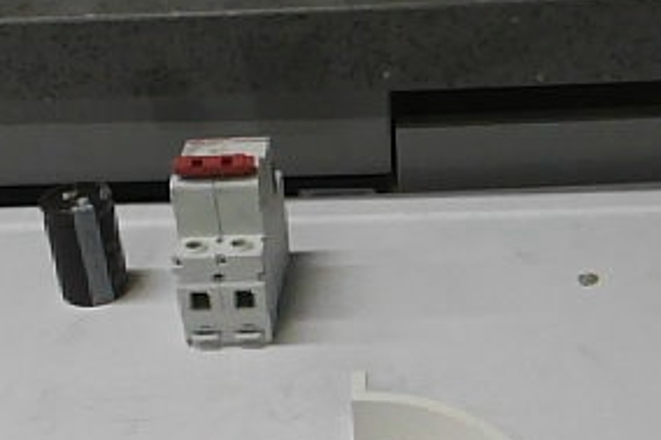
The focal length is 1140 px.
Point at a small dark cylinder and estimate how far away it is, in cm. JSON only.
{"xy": [82, 229], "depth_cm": 47.4}
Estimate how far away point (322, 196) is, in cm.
57.1
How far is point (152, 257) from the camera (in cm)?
52.6
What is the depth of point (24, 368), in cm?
45.3
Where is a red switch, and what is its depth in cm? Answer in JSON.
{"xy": [192, 164], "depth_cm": 43.9}
